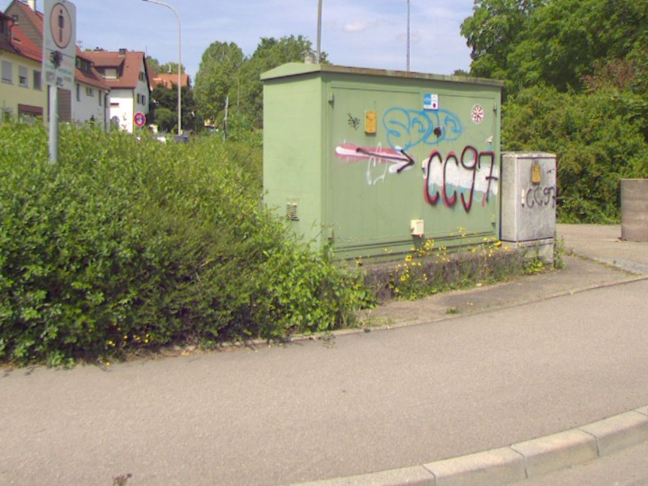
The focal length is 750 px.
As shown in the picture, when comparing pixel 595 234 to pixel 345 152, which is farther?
pixel 595 234

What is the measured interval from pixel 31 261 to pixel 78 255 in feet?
0.91

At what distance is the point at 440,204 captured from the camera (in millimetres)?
7845

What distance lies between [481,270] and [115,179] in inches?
174

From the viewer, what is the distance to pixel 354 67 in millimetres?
6894

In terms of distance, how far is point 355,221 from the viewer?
7095 mm

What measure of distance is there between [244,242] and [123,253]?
103 cm

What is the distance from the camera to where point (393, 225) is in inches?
294

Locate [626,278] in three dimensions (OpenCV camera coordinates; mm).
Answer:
(3074, 326, 7945)

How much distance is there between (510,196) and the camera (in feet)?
29.1

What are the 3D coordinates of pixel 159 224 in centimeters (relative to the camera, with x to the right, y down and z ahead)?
(-110, -11, 492)

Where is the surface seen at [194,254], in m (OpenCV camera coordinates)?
(-0.86, 0.07, 4.96)

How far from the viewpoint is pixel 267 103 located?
7.35 m

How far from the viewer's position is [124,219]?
4.87 meters

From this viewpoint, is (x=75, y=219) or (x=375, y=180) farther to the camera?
(x=375, y=180)

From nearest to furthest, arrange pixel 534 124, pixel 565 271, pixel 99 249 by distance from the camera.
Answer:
pixel 99 249 → pixel 565 271 → pixel 534 124

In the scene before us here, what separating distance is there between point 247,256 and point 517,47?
187 feet

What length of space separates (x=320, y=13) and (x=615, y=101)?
12109 mm

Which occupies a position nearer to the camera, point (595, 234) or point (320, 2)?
point (320, 2)

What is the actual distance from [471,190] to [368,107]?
1.74 m

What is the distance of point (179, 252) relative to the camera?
16.0 feet

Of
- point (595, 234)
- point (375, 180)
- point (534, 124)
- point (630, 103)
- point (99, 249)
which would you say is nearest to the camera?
point (99, 249)

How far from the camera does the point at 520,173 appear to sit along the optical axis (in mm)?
8788
